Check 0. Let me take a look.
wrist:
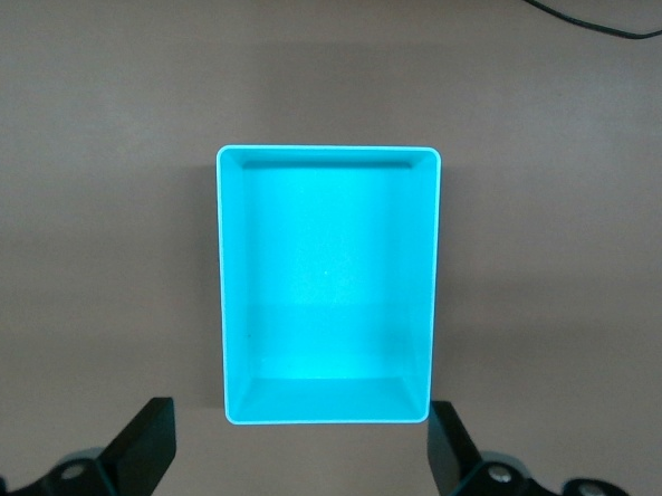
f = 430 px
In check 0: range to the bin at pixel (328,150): 0.466 metres
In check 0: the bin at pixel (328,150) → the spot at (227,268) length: 0.171 metres
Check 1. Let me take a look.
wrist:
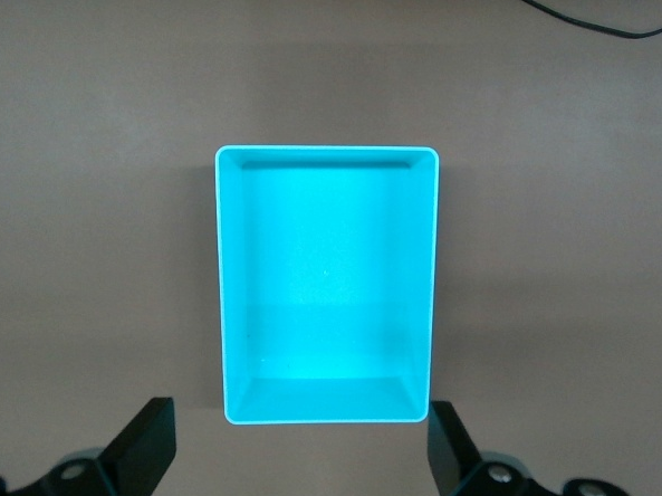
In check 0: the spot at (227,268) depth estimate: 0.480 metres
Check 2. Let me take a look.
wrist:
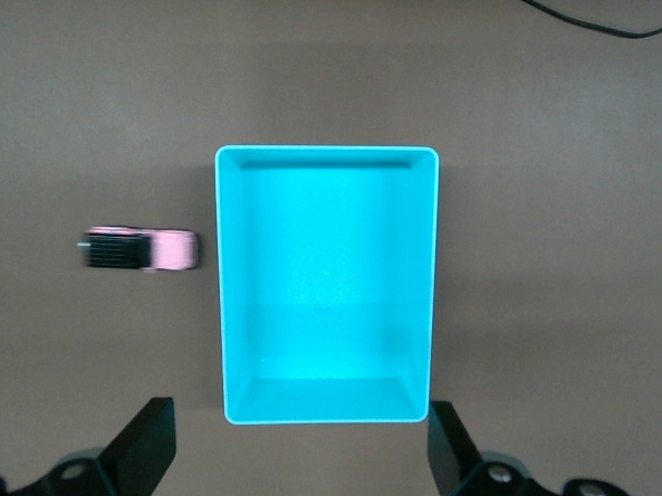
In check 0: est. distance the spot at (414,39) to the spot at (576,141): 0.251 metres
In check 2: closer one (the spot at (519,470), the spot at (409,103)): the spot at (519,470)
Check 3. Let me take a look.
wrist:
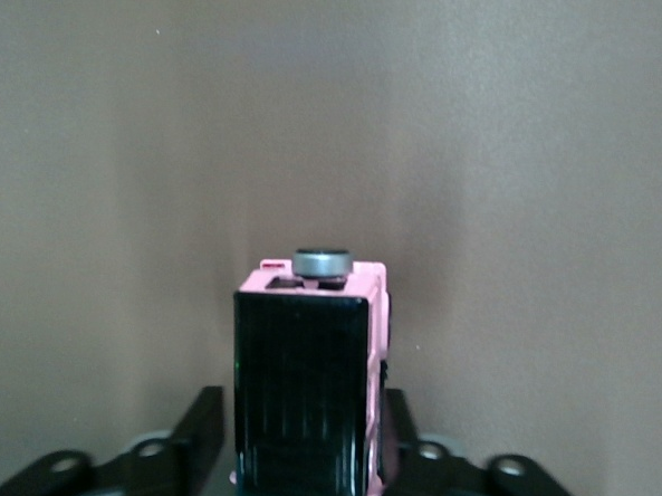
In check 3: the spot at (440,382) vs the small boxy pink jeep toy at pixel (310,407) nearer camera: the small boxy pink jeep toy at pixel (310,407)
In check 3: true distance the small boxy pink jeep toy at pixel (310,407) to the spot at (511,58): 0.144 metres
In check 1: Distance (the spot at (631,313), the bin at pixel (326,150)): 0.489 metres
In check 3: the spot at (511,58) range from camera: 0.161 metres
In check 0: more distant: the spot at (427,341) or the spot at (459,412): the spot at (459,412)
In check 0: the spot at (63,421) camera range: 0.603 metres
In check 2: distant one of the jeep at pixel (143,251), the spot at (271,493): the spot at (271,493)
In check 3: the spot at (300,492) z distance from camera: 0.127 metres
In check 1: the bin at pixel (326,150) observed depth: 0.464 metres
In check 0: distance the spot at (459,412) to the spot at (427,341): 0.177 metres
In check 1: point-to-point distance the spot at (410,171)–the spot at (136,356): 0.448 metres
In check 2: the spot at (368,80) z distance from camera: 0.550 metres
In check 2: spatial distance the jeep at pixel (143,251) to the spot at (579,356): 0.606 metres
